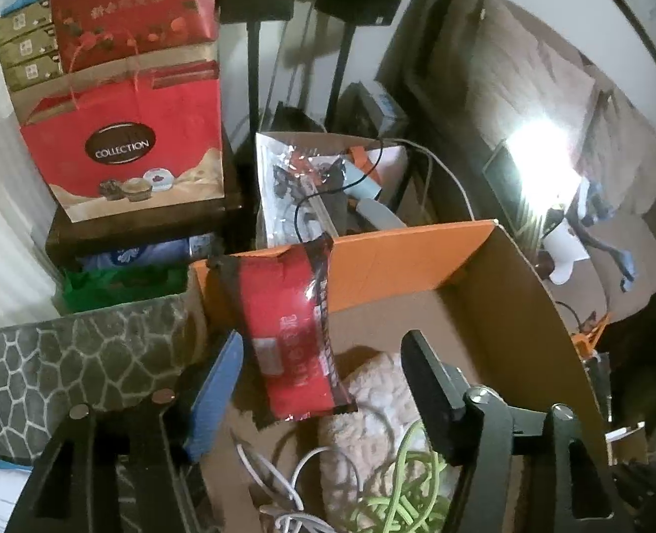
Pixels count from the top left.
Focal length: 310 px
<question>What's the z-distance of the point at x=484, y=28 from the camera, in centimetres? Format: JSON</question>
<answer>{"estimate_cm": 51.3}</answer>
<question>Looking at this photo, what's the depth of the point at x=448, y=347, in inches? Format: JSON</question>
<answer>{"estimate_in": 10.3}</answer>
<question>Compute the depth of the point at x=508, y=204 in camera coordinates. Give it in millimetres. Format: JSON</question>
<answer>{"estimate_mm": 416}</answer>
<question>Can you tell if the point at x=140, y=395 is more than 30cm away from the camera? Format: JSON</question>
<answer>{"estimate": false}</answer>
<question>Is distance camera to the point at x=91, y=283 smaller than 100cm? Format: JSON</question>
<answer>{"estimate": true}</answer>
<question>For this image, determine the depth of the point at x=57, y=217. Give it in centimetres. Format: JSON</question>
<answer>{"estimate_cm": 44.1}</answer>
